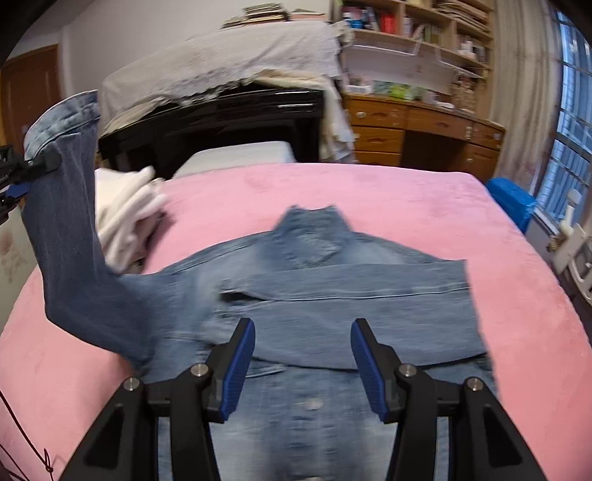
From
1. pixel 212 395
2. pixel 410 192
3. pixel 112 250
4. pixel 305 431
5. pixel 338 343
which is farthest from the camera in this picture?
pixel 410 192

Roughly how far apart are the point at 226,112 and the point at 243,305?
116.5 centimetres

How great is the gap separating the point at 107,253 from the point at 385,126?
1.363m

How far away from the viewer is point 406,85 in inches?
55.65

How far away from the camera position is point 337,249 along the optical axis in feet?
1.423

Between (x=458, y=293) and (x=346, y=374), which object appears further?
(x=458, y=293)

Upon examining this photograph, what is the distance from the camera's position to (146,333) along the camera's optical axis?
0.986 feet

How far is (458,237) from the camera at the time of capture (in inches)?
18.04

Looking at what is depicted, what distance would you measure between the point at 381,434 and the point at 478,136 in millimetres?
1716

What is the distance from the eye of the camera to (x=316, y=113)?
1.106 m

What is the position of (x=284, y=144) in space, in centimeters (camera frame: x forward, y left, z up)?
(118.4, 6.2, 50.1)

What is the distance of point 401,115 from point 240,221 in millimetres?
1150

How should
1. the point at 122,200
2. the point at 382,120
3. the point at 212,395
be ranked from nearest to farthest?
the point at 212,395 → the point at 122,200 → the point at 382,120

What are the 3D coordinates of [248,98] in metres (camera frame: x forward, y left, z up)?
(1.092, 0.251, 0.754)

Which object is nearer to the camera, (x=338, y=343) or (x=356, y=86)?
(x=338, y=343)

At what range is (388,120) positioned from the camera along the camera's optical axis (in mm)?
1155

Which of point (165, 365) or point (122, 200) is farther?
point (122, 200)

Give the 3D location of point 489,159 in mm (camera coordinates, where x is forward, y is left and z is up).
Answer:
(1212, -1350, 614)

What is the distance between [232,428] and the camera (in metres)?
0.217

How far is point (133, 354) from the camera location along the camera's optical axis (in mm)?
253

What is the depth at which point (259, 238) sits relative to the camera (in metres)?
0.473

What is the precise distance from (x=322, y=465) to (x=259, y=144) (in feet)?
4.238

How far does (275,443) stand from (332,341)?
15.7 centimetres
